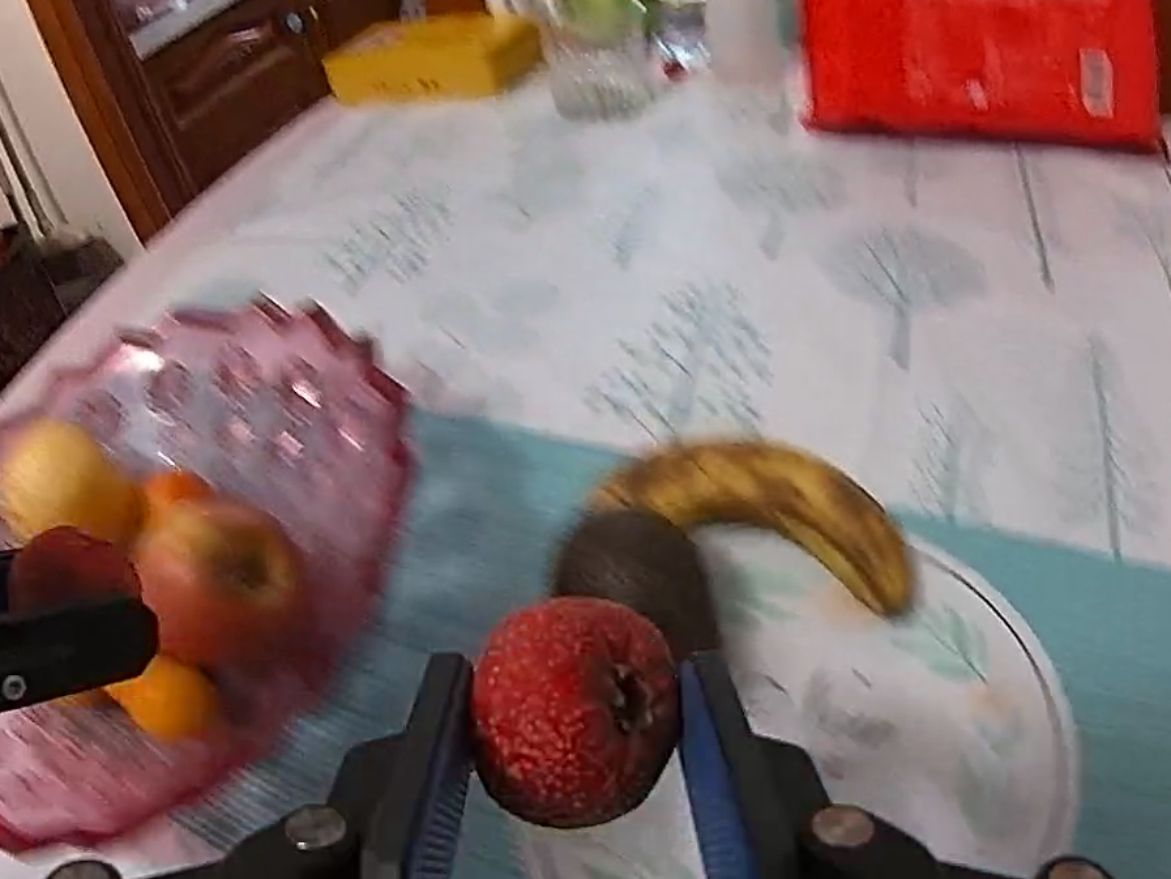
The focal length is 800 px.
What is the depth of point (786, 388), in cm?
37.2
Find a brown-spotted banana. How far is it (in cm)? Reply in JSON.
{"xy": [782, 503], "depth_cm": 30.1}
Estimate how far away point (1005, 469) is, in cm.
32.2
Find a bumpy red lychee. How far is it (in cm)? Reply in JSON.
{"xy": [573, 712], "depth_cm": 10.4}
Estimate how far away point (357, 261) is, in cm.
50.2
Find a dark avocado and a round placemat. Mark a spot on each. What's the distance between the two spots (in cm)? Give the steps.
Dark avocado: pixel (639, 575), depth: about 26.2 cm
Round placemat: pixel (978, 719), depth: about 25.4 cm
Offset across the image: about 13.8 cm
Depth offset = 26.2 - 25.4 = 0.8 cm
Straight-line distance = sqrt(offset across the image^2 + depth offset^2) = sqrt(13.8^2 + 0.8^2) = 13.8 cm
